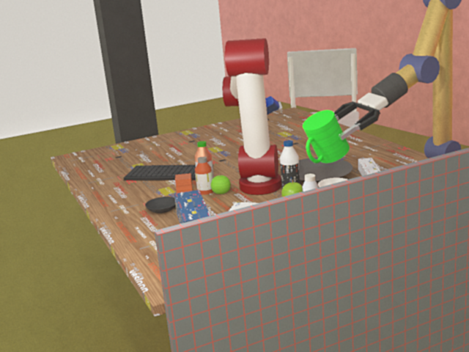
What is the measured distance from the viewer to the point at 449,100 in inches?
72.29

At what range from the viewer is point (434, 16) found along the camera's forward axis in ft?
5.634

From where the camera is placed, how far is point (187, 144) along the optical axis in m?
2.636

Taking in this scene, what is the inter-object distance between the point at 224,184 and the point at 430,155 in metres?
0.643

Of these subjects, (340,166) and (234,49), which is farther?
(340,166)

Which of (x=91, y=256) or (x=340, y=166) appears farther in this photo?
(x=91, y=256)

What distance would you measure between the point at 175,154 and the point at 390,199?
1230mm

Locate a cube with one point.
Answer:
[183,182]

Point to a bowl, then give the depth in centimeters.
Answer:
(160, 204), 200.6 centimeters

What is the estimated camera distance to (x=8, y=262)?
340.3 centimetres

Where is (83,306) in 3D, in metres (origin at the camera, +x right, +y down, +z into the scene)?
(-0.690, 0.600, 2.900)

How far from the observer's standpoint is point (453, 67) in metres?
4.476

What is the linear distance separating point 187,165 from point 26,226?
1912mm

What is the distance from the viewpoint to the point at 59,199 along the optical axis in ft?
13.915

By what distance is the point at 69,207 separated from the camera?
160.89 inches

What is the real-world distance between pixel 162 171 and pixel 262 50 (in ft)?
2.178

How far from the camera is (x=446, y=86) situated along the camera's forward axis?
71.60 inches

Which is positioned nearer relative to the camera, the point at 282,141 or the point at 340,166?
the point at 340,166

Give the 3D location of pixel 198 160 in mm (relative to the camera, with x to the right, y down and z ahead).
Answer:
(-115, -51, 2050)
